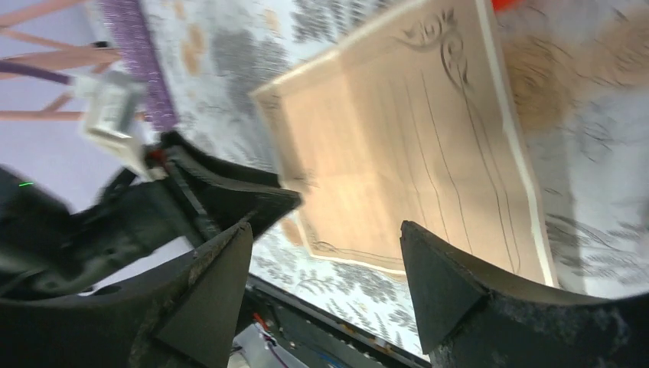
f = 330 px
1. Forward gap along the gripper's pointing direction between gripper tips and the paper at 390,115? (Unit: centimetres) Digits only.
9.4
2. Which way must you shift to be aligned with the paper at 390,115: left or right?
right
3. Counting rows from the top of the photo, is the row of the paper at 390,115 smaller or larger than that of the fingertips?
smaller
